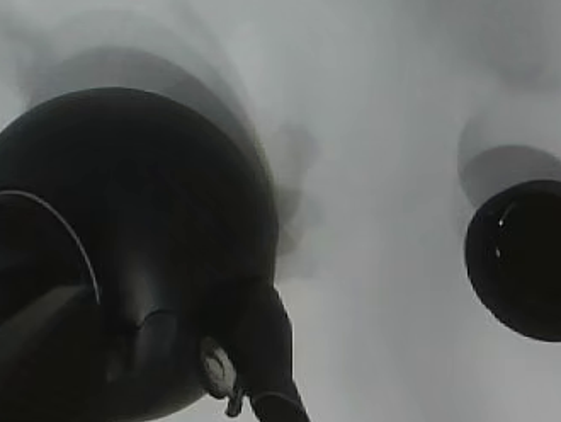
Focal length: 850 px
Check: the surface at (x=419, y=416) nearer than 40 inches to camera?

Yep

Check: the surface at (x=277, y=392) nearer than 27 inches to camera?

Yep

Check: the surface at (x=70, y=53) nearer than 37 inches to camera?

Yep

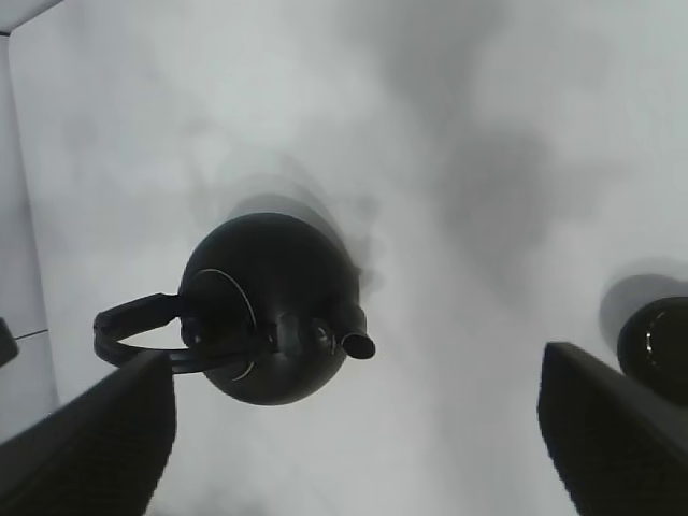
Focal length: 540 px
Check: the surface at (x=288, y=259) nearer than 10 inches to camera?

Nope

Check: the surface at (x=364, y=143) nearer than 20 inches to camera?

Yep

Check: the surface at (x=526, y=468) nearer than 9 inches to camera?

Nope

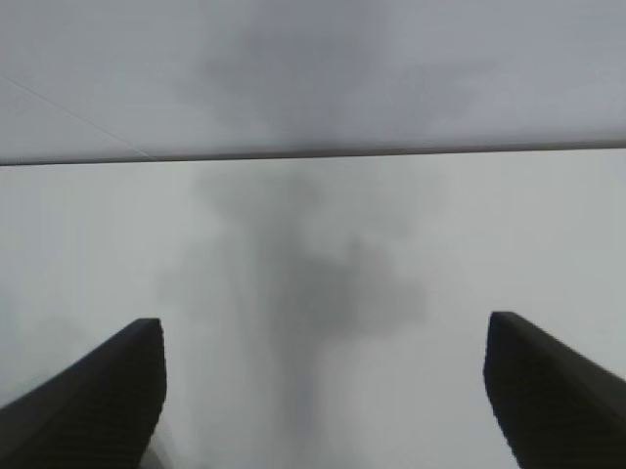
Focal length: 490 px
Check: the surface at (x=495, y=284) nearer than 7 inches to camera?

Nope

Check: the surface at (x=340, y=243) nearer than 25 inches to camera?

Yep

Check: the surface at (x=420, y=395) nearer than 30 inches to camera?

Yep

